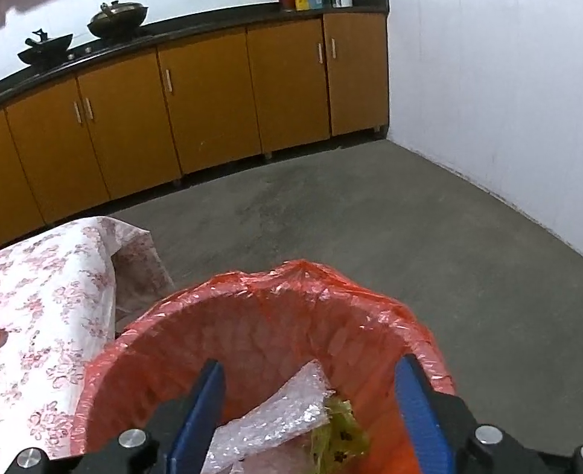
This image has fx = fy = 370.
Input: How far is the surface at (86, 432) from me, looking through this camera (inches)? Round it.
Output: 8
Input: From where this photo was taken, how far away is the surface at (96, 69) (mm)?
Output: 1361
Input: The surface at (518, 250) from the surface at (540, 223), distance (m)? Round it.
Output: 0.25
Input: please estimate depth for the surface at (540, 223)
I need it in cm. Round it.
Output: 122
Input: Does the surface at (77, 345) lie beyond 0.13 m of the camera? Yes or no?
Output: Yes
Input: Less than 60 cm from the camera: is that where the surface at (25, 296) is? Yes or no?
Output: Yes
